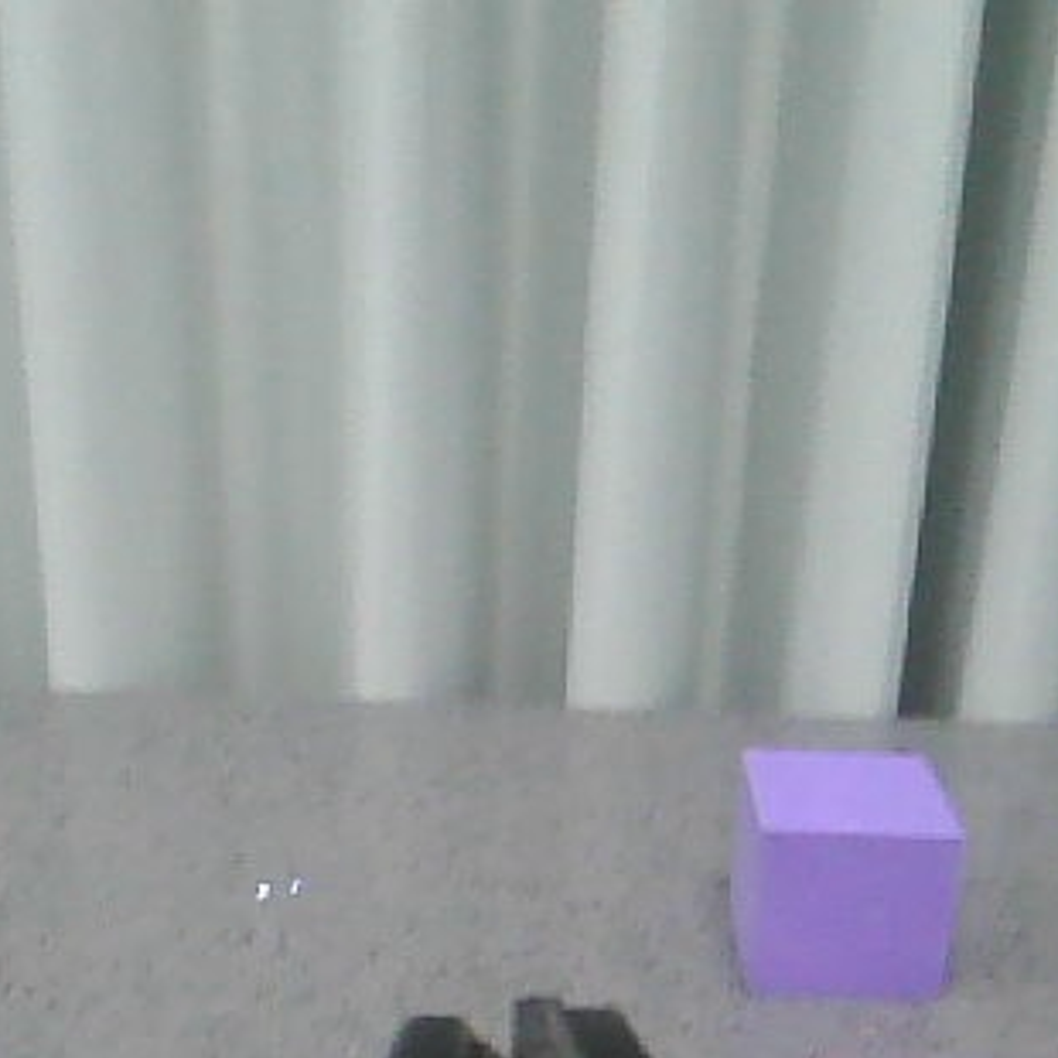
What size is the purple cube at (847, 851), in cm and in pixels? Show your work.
True span ≈ 7.9 cm
Edges: (842, 993), (852, 751)
Apparent span = √((852 − 842)² + (993 − 751)²) = 242 px
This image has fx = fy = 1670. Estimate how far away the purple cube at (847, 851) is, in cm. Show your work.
Distance from the camera = focal length × true span / apparent span = 1670 × 7.9 / 242 = 54.5 cm
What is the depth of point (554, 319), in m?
0.696
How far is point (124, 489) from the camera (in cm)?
71.7
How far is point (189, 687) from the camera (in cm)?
76.4
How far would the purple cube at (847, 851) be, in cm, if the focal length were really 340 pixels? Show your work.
Distance from the camera = focal length × true span / apparent span = 340 × 7.9 / 242 = 11.1 cm
